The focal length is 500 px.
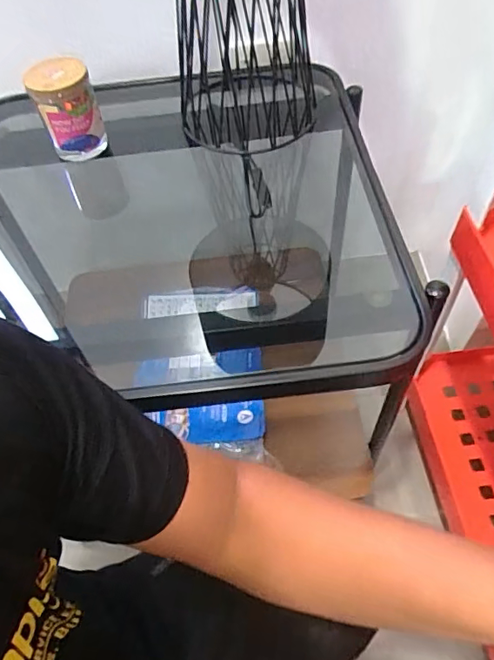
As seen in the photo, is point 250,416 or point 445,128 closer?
point 250,416

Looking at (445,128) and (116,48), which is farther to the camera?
(445,128)

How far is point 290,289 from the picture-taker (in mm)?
1059

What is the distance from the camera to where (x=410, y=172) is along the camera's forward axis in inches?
41.11

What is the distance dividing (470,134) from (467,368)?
44.7 centimetres

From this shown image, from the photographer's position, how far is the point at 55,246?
1021 millimetres

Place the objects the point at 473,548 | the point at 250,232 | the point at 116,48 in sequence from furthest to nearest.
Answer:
1. the point at 250,232
2. the point at 116,48
3. the point at 473,548

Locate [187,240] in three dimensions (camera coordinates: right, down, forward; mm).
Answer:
(-116, -173, 967)

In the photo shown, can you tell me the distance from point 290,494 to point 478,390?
607 mm

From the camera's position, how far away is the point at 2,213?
76.6 cm

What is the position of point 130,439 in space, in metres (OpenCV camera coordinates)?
(-0.076, 0.072, 0.327)

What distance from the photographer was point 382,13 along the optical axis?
807 mm

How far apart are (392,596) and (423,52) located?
2.844 ft

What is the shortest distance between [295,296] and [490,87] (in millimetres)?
519

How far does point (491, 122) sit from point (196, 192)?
560mm

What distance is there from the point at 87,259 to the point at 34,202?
0.479ft

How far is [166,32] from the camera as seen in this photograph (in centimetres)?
67.2

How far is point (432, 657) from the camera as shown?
74.3 cm

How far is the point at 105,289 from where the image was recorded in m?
1.061

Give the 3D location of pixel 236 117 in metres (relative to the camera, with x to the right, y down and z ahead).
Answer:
(-0.014, -0.303, 0.713)

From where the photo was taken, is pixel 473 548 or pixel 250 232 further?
pixel 250 232

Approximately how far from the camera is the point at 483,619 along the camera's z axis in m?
0.289

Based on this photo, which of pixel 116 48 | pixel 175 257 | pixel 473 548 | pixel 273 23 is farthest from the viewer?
pixel 175 257
